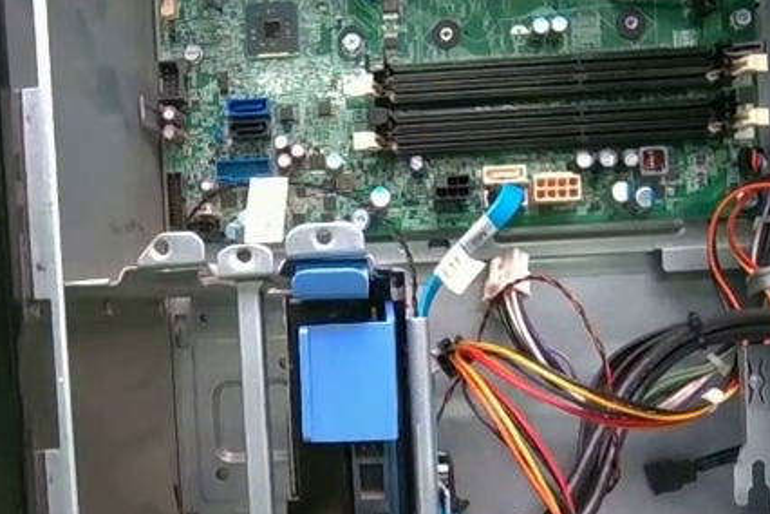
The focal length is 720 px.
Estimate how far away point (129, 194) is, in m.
0.266
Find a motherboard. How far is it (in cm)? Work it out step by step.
Pixel: (403, 49)
Edge pixels: (159, 60), (741, 60)
Apparent size = 741 - 159 = 582 px
True size ≈ 23.1 cm
Distance from the camera = focal length × true size / apparent size = 720 × 23.1 / 582 = 28.6 cm
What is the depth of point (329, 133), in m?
0.296
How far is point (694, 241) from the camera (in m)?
0.297
